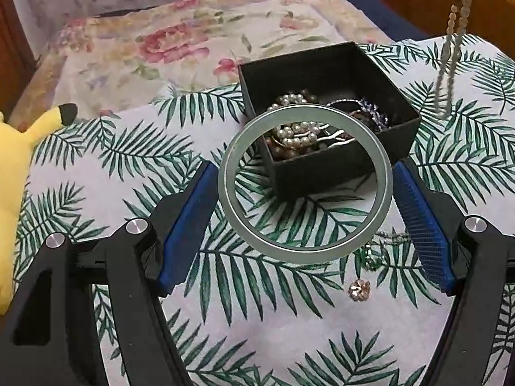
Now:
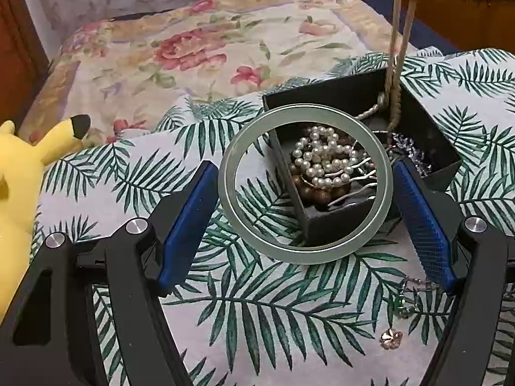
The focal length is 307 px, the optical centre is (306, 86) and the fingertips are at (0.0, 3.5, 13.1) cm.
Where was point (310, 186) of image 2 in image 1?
[281, 146]
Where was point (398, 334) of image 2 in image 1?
[366, 284]
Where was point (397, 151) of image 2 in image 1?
[362, 114]
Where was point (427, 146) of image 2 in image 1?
[389, 109]
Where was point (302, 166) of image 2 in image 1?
[274, 129]
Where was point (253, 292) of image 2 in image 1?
[226, 243]
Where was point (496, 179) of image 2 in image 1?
[461, 145]
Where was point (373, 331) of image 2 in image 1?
[341, 282]
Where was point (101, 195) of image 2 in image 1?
[88, 162]
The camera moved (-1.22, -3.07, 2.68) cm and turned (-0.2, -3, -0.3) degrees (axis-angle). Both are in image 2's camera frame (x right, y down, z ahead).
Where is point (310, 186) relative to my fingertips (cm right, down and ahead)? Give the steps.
Same point in image 1: (281, 146)
Lens distortion: too large to triangulate
Depth by eye ≈ 24.5 cm
Right of the camera ≈ 0.3 cm
Down from the camera ≈ 8.3 cm
From the fingertips = (right, down, depth) - fingertips = (0.3, 8.3, 24.5) - (0.0, 3.5, 13.1) = (0.3, 4.8, 11.4) cm
Would the fingertips close on that exact spot? no
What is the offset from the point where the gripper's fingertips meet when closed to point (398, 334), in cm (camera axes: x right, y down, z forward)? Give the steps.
Same point in image 1: (366, 284)
Lens distortion: too large to triangulate
Depth by eye ≈ 15.6 cm
Right of the camera ≈ 6.5 cm
Down from the camera ≈ 17.5 cm
From the fingertips = (right, down, depth) - fingertips = (6.5, 17.5, 15.6) - (0.0, 3.5, 13.1) = (6.5, 14.0, 2.5) cm
Would the fingertips close on that exact spot? no
